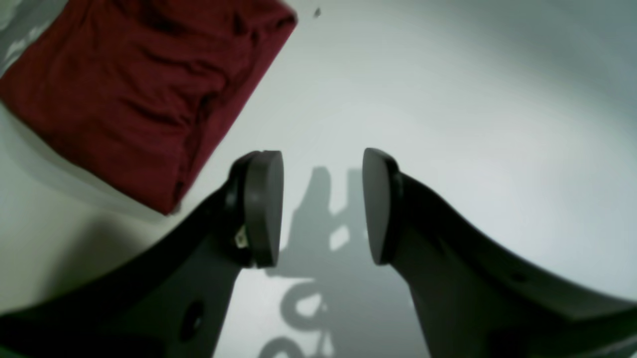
> Give the depth of the surface at [483, 108] relative to the camera. No need to be exact. Write numbers in words.
Two hundred forty-six millimetres.
> What distance is the surface at [361, 117] from the camera at? No need to be exact. Write numbers in words.
Two hundred forty-two millimetres.
> I need to know if the surface at [370, 97] is closer than 140 millimetres to the camera.
No.
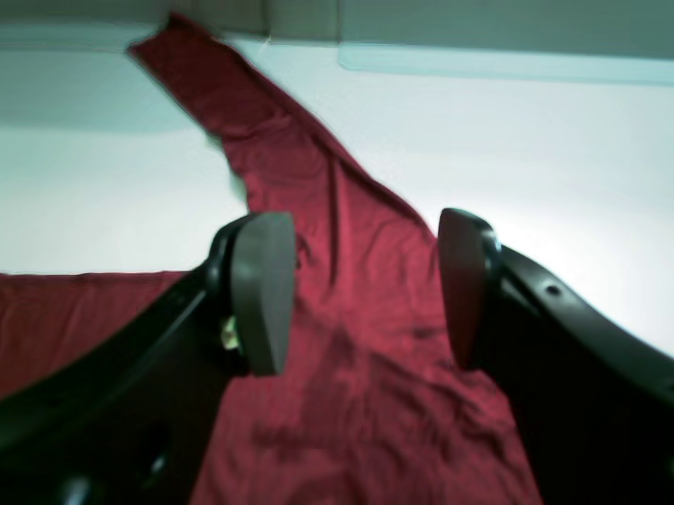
> Give the depth of the surface at [186, 325] relative to the camera. No need to be exact. Write numbers in words.
Seventy-four millimetres.
> What distance is the surface at [192, 435] from the camera at? No need to be exact. Write numbers in words.
Seventy-six millimetres.
> I need to know if the surface at [96, 322] is closer than 200 millimetres to the camera.
No.
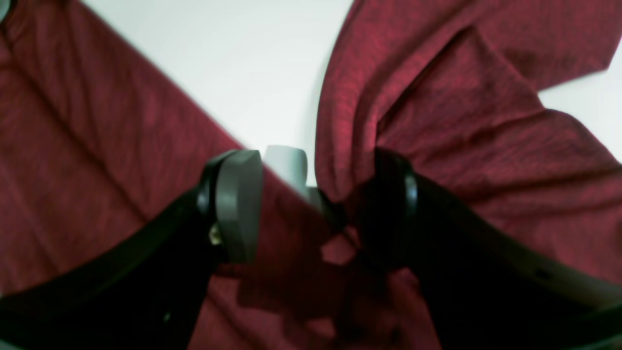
> Give the depth of the surface at [131, 33] relative to the camera. No need to be exact. Write numbers in words.
One hundred fifty-five millimetres.
> What distance is the surface at [62, 62] from the camera at? No need to be exact. Write numbers in words.
One hundred sixty-one millimetres.
> I need to know if the surface at [339, 248] is closer than 200 millimetres to the camera.
Yes.
